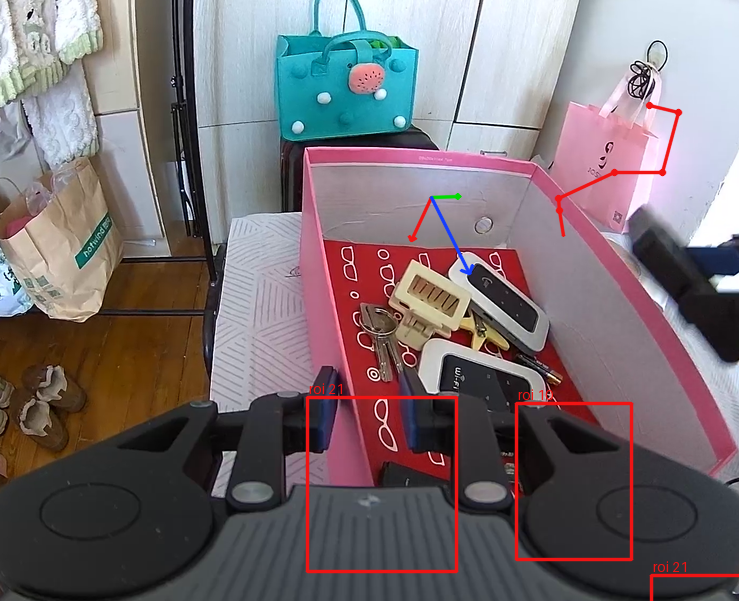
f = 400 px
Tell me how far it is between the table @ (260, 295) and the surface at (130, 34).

0.894 m

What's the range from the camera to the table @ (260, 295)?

0.312 m

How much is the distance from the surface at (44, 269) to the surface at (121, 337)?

0.369 m

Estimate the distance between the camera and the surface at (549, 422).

0.083 m

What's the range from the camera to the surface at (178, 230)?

1.242 m

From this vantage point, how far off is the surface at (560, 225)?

0.300 m

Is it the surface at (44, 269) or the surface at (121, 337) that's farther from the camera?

the surface at (121, 337)

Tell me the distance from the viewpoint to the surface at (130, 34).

0.681 m

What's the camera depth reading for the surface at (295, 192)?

0.836 m

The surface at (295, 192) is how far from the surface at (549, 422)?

0.823 m

